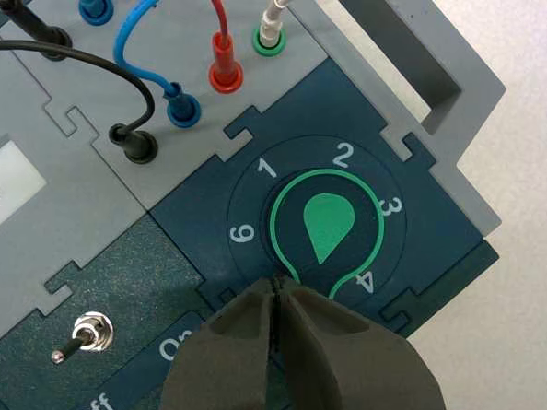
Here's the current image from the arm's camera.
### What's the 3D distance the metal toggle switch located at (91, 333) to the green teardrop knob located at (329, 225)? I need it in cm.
Roughly 9.7 cm

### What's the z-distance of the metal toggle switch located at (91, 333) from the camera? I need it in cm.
Roughly 14.7 cm

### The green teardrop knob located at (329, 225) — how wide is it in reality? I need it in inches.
Roughly 1.6 in

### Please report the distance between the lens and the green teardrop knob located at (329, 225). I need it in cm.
Roughly 13.5 cm

